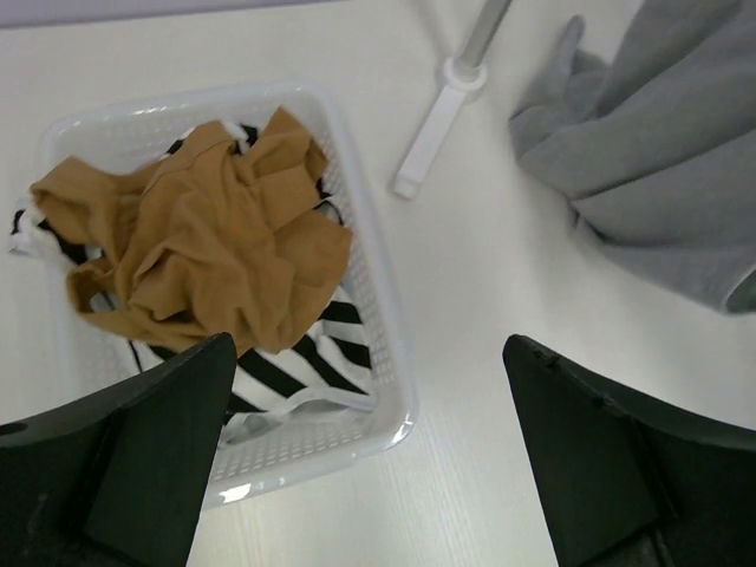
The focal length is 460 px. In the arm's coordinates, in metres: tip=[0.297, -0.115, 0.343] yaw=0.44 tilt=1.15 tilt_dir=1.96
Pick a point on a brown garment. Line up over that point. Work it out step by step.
Brown garment: pixel (216, 245)
Spot straight below the gripper: (342, 393)
Error right in the image ≈ -0.093 m
Error up in the image ≈ 0.093 m
Image right, in the arm's axes = (cos(yaw), sin(yaw)) = (cos(0.44), sin(0.44)) = (0.905, 0.426)
Image up, in the arm's axes = (-sin(yaw), cos(yaw)) = (-0.426, 0.905)
Move = error right × image right + error up × image up = -0.093 × (0.905, 0.426) + 0.093 × (-0.426, 0.905) = (-0.124, 0.045) m
Target = tip + move = (0.297, -0.115) + (-0.124, 0.045) = (0.173, -0.070) m
Length of the move = √((-0.124)² + 0.045²) = 0.132 m
Lined up before moving (within 0.02 m)? 0.132 ≥ 0.02, so no
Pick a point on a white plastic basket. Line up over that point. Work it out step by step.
White plastic basket: pixel (119, 136)
Spot straight below the gripper: (342, 393)
Error right in the image ≈ -0.215 m
Error up in the image ≈ 0.227 m
Image right, in the arm's axes = (cos(yaw), sin(yaw)) = (cos(0.44), sin(0.44)) = (0.905, 0.426)
Image up, in the arm's axes = (-sin(yaw), cos(yaw)) = (-0.426, 0.905)
Move = error right × image right + error up × image up = -0.215 × (0.905, 0.426) + 0.227 × (-0.426, 0.905) = (-0.291, 0.114) m
Target = tip + move = (0.297, -0.115) + (-0.291, 0.114) = (0.006, -0.001) m
Length of the move = √((-0.291)² + 0.114²) = 0.313 m
Lined up before moving (within 0.02 m)? 0.313 ≥ 0.02, so no
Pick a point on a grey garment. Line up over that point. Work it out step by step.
Grey garment: pixel (644, 138)
Spot straight below the gripper: (342, 393)
Error right in the image ≈ 0.266 m
Error up in the image ≈ 0.227 m
Image right, in the arm's axes = (cos(yaw), sin(yaw)) = (cos(0.44), sin(0.44)) = (0.905, 0.426)
Image up, in the arm's axes = (-sin(yaw), cos(yaw)) = (-0.426, 0.905)
Move = error right × image right + error up × image up = 0.266 × (0.905, 0.426) + 0.227 × (-0.426, 0.905) = (0.144, 0.319) m
Target = tip + move = (0.297, -0.115) + (0.144, 0.319) = (0.441, 0.204) m
Length of the move = √(0.144² + 0.319²) = 0.350 m
Lined up before moving (within 0.02 m)? 0.350 ≥ 0.02, so no
